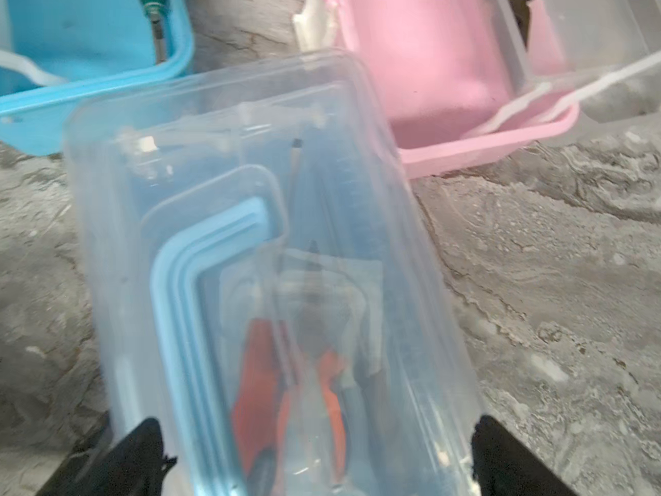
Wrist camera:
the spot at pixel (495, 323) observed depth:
280 millimeters
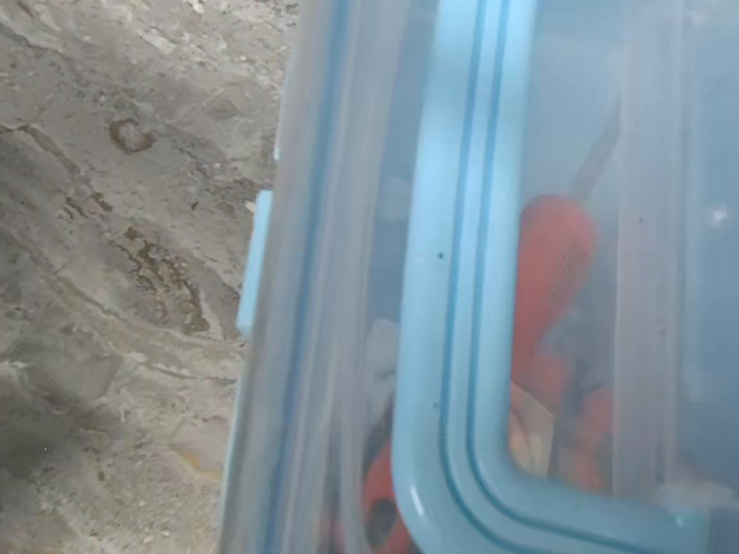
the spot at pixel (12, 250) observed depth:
235 millimeters
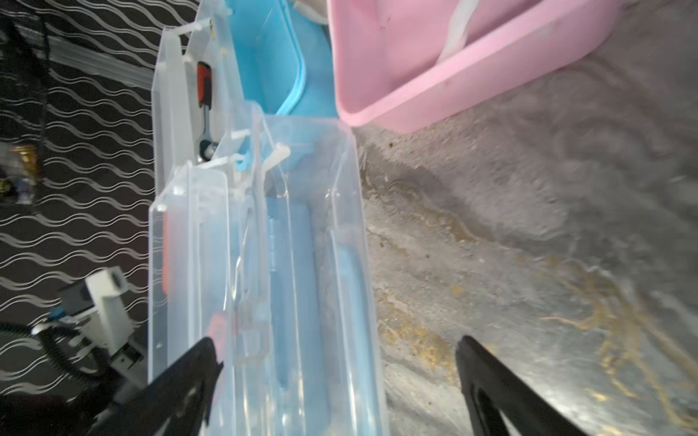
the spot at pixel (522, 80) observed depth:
154 millimeters
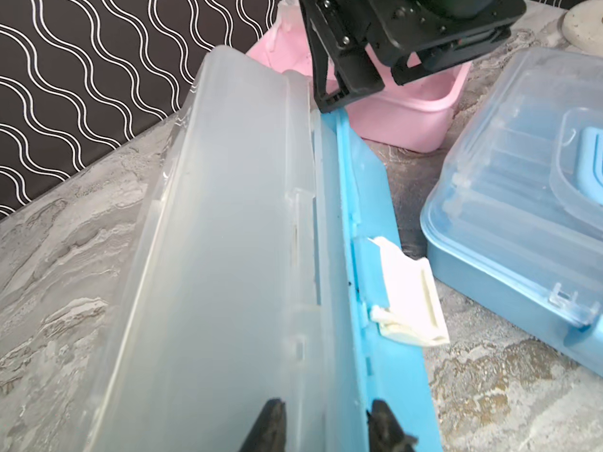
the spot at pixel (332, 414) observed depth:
110 millimeters
